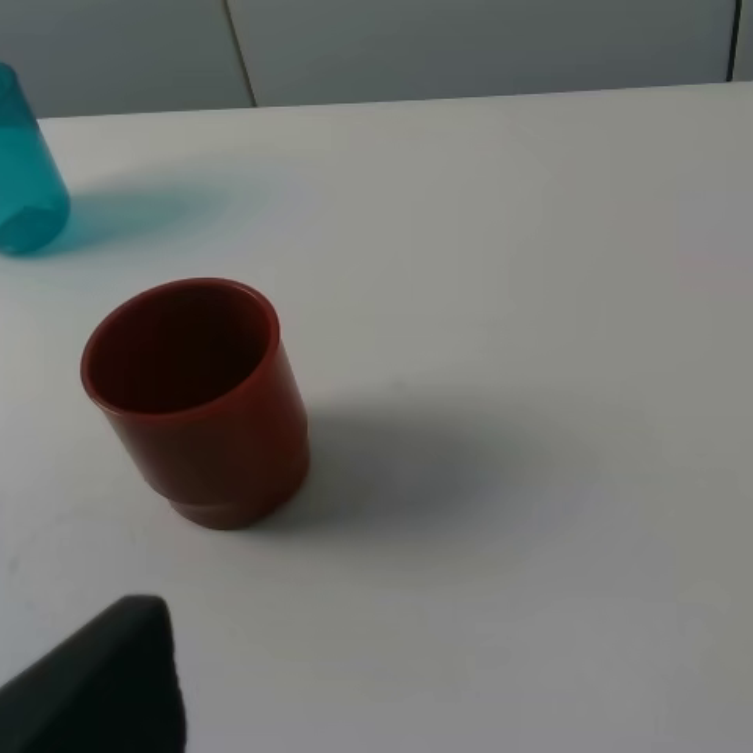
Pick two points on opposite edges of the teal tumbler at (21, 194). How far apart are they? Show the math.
Physical size ~ 8.6 cm
Edges: (21, 91), (21, 254)
Size in the image = 254 - 91 = 163 px
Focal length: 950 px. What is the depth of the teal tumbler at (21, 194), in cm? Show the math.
Depth = focal length * physical size / size in the image = 950 * 8.6 / 163 = 50.1 cm
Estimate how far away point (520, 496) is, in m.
0.383
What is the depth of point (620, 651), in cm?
33.4
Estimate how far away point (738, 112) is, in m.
0.566
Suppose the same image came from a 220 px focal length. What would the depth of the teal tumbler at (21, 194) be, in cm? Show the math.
Depth = focal length * physical size / size in the image = 220 * 8.6 / 163 = 11.6 cm
